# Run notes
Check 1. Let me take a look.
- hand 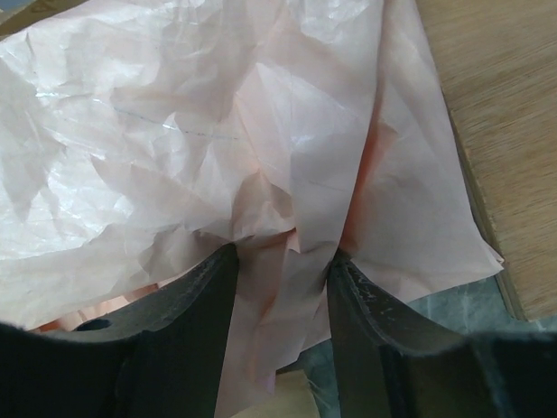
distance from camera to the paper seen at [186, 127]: 5.8in
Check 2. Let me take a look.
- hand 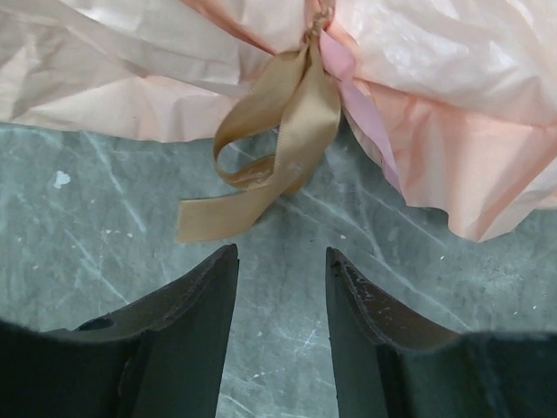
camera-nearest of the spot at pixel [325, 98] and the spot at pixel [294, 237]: the spot at pixel [325, 98]
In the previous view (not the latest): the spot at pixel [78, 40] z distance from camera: 5.8in
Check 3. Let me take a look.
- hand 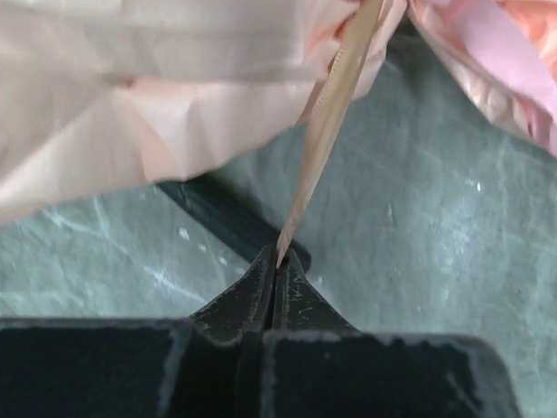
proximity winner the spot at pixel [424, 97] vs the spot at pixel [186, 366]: the spot at pixel [186, 366]
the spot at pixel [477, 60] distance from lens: 4.2in
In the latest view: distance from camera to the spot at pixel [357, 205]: 6.5in
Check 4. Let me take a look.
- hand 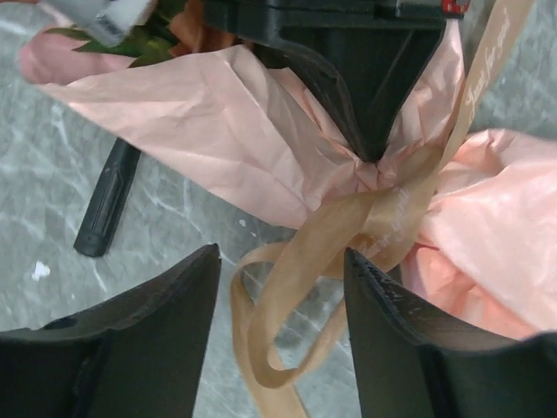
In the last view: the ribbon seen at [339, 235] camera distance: 7.4in
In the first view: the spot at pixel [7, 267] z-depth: 5.9in
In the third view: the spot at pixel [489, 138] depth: 6.1in
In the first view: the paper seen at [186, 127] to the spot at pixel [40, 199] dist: 2.4in
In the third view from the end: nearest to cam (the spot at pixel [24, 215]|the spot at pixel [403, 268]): the spot at pixel [403, 268]
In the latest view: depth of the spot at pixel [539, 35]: 9.2in
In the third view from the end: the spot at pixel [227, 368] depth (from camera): 9.7in
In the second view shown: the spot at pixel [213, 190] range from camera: 9.7in
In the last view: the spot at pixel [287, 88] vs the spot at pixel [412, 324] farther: the spot at pixel [287, 88]
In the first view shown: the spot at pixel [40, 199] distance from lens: 5.9in
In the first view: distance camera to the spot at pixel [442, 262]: 5.6in
